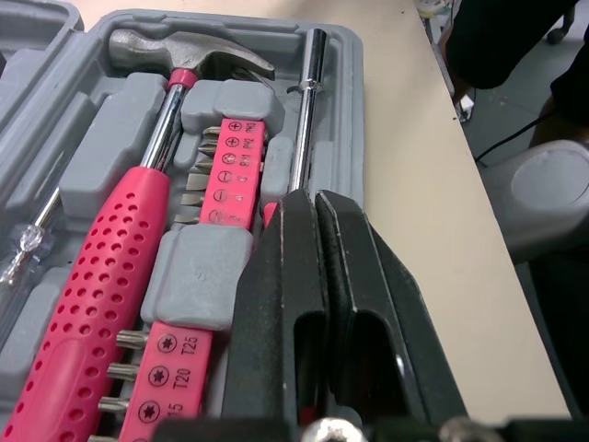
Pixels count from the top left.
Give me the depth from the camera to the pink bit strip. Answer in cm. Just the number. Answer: 11.5
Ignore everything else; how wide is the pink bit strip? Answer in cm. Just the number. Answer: 1.6
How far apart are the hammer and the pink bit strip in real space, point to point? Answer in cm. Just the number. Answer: 7.9
